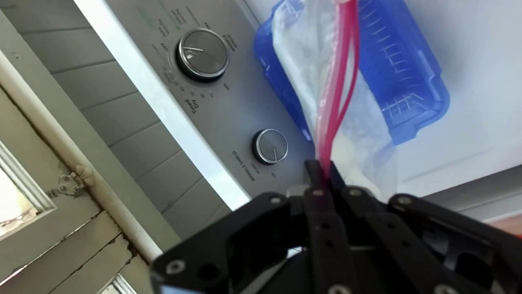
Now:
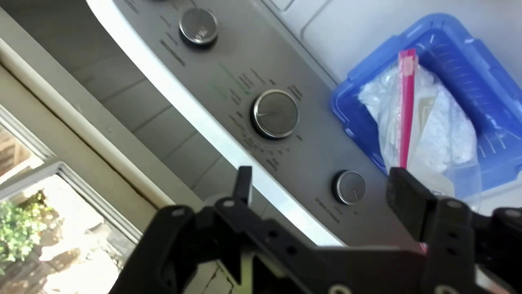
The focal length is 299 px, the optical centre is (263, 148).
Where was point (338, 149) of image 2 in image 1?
[265, 108]
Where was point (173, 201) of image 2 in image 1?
[80, 149]
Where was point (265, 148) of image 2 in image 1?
[186, 87]
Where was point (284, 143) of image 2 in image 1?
[209, 87]
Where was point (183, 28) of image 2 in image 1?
out of view
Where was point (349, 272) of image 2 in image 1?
on the gripper
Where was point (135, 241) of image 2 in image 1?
[22, 184]
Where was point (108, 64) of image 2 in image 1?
[38, 0]
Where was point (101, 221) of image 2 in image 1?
out of view
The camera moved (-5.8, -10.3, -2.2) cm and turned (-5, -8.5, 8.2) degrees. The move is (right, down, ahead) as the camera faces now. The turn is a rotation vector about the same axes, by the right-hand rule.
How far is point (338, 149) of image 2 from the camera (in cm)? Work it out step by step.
In image 1: (265, 108)
Lens distortion: small
With the camera's turn undone = (265, 108) rotated by (5, 8.5, -8.2) degrees = (302, 77)
Shift in y = 77 - 149 = -72 px
Pixels from centre = 77 - 148 = -71 px
Depth = (focal length * move down - pixels from centre * move ahead) / shift = (299 * (-10.3) - (-71) * (-2.2)) / (-72) = (-3079.7 - 156.2) / (-72) = -3235.9 / (-72) = 44.9 cm
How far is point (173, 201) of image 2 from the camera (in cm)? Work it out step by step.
In image 1: (80, 149)
Lens distortion: small
With the camera's turn undone = (80, 149) rotated by (5, 8.5, -8.2) degrees = (136, 145)
Shift in y = 145 - 201 = -56 px
Pixels from centre = 145 - 148 = -3 px
Depth = (focal length * move down - pixels from centre * move ahead) / shift = (299 * (-10.3) - (-3) * (-2.2)) / (-56) = (-3079.7 - 6.6) / (-56) = -3086.3 / (-56) = 55.1 cm
